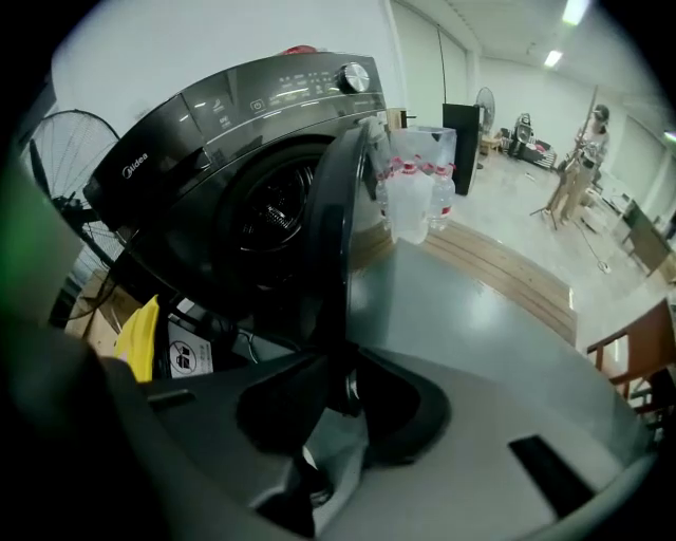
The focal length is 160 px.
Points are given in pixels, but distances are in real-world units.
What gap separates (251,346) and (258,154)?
2.887ft

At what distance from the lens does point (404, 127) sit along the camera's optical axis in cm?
121.8

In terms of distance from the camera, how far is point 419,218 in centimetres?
90.4

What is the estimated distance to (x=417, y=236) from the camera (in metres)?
0.99

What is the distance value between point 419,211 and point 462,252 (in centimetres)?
42.7

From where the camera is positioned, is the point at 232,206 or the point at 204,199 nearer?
the point at 204,199

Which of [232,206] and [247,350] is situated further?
[247,350]

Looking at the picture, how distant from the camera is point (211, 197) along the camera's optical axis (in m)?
0.18

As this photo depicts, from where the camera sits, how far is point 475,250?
927mm

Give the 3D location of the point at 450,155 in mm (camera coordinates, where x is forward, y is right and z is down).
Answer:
(1182, 1060, -1096)

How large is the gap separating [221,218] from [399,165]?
3.131 ft

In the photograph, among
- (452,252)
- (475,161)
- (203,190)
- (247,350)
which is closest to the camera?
(203,190)

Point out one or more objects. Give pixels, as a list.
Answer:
- dark grey washing machine [255, 127]

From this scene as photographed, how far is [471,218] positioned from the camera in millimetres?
1286

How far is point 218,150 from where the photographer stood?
162mm

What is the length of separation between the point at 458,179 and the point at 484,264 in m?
1.26

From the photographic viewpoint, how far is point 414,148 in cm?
108.8

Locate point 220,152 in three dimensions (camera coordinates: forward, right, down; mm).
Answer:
(166, -173, -166)
